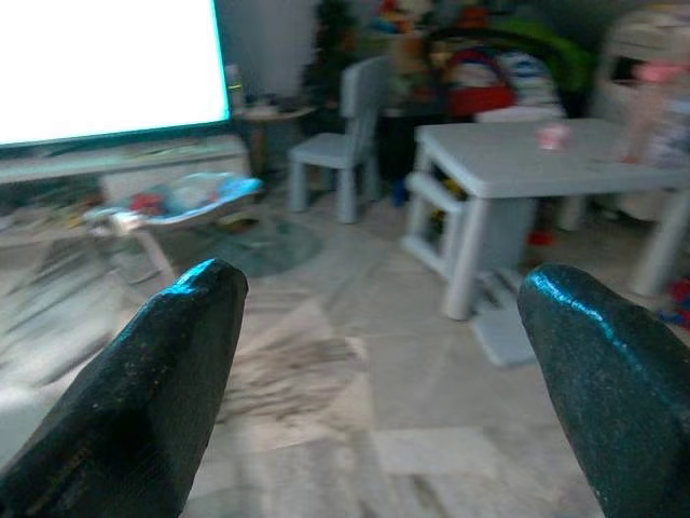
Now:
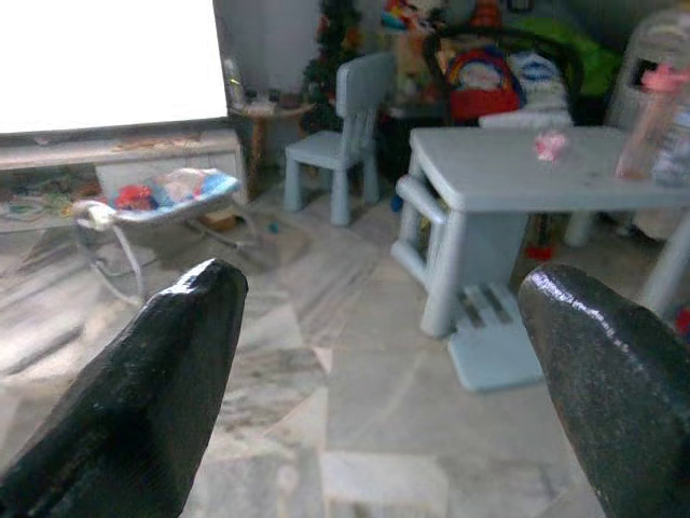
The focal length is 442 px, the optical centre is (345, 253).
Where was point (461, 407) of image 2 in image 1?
[494, 381]
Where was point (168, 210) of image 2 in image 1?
[198, 212]
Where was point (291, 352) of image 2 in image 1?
[324, 343]
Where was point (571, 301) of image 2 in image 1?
on the gripper
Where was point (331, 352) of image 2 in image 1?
[363, 341]
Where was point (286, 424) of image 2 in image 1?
[334, 409]
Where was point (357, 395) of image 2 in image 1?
[395, 378]
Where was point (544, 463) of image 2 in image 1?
hidden
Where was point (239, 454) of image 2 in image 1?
[295, 441]
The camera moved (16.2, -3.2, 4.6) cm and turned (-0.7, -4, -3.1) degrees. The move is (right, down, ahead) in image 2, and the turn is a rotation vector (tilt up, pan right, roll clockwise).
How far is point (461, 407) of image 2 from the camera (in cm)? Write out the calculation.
In image 1: (494, 381)
Lens distortion: small
With the camera's turn undone = (494, 381) rotated by (0.7, 4, 3.1) degrees = (521, 387)
Shift in x = 521 - 461 = 60 px
Pixels from centre = 521 - 345 = 176 px
Depth = (focal length * move right - pixels from centre * move ahead) / shift = (442 * 16.2 - 176 * 4.6) / 60 = (7160.4 - 809.6) / 60 = 6350.8 / 60 = 105.8 cm
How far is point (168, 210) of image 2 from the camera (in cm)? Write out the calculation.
In image 1: (198, 212)
Lens distortion: small
With the camera's turn undone = (198, 212) rotated by (0.7, 4, 3.1) degrees = (234, 201)
Shift in x = 234 - 168 = 66 px
Pixels from centre = 234 - 345 = -111 px
Depth = (focal length * move right - pixels from centre * move ahead) / shift = (442 * 16.2 - (-111) * 4.6) / 66 = (7160.4 - (-510.6)) / 66 = 7671 / 66 = 116.2 cm
